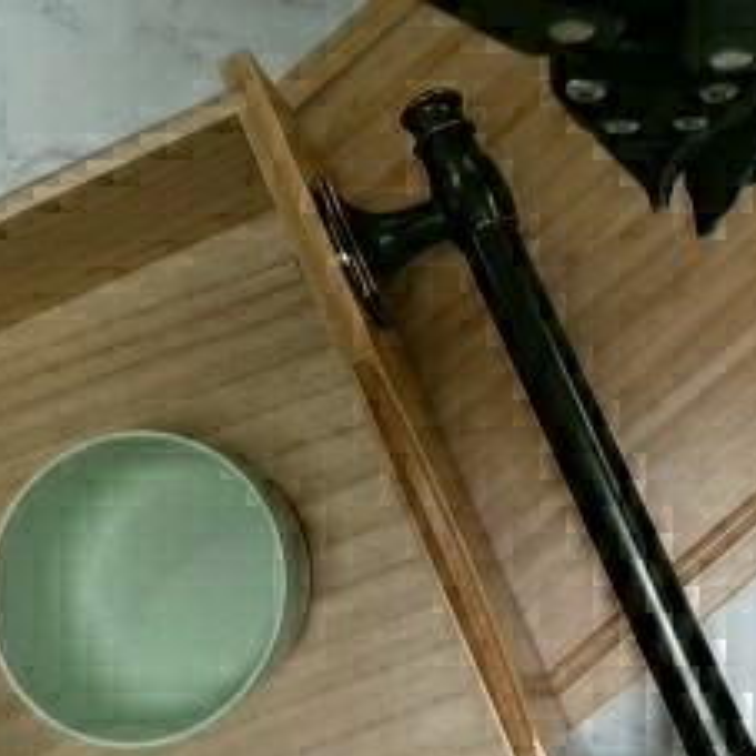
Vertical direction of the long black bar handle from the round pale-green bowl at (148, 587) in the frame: up
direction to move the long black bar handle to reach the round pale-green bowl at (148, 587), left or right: left
